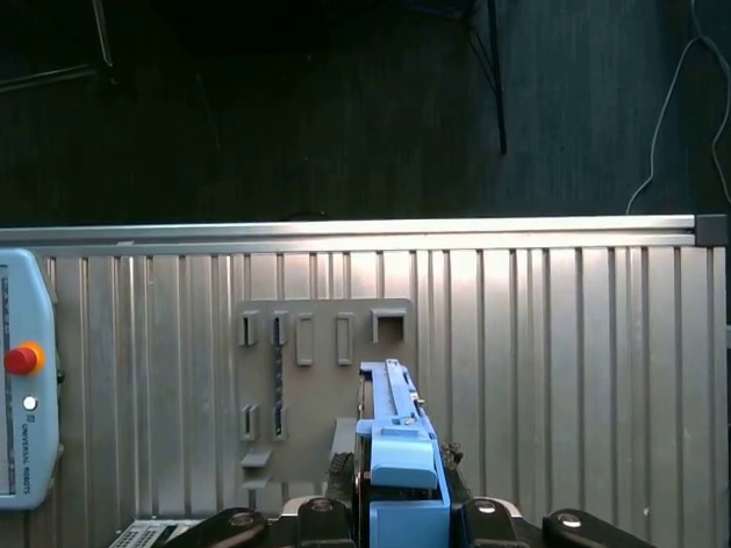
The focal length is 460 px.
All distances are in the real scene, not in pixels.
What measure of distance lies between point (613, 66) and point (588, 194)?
0.384 m

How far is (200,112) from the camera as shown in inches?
53.80

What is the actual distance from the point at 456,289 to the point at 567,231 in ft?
0.490

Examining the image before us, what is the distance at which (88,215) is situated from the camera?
1.364 meters

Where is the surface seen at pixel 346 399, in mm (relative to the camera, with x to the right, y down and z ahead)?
(-22, 148, 536)

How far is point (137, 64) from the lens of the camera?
1372 mm

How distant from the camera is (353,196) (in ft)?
4.423

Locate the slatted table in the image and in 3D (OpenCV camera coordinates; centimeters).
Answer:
(574, 381), at (25.0, 12.9, 54.6)

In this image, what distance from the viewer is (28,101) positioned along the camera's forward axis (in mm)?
1374

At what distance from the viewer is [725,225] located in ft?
1.774

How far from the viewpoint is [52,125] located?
1.371 m

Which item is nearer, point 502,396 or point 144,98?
point 502,396

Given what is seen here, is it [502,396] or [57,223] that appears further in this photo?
[57,223]

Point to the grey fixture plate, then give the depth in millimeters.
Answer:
(320,368), 536 millimeters

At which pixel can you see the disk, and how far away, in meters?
(394,451), 0.125 meters

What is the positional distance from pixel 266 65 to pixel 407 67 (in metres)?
0.416

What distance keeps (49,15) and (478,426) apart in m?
1.437

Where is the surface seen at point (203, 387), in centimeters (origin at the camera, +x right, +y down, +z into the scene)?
(-19.4, 13.6, 54.7)

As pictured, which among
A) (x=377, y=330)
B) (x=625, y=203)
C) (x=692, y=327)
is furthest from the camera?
(x=625, y=203)

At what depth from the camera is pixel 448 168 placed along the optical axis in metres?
1.341
